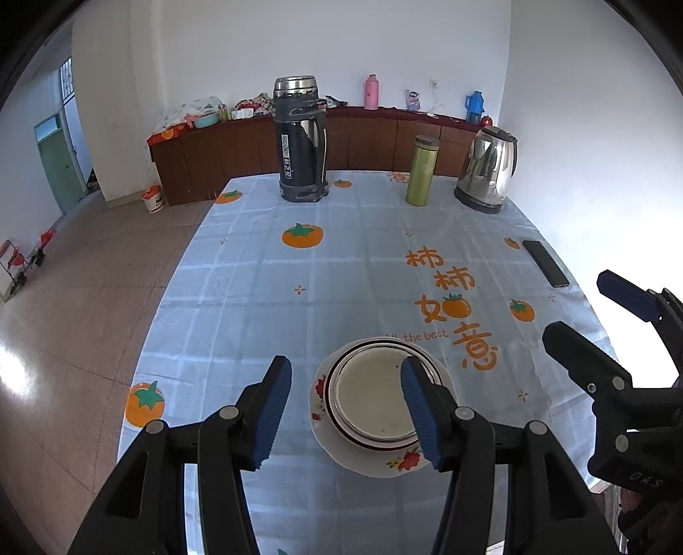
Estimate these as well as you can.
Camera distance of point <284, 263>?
495mm
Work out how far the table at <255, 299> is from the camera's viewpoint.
435mm
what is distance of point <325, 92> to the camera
1946mm
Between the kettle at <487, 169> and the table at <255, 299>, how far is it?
674mm
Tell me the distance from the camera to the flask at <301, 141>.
530mm
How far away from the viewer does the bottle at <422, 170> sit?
581mm
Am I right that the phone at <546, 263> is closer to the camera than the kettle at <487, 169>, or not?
yes
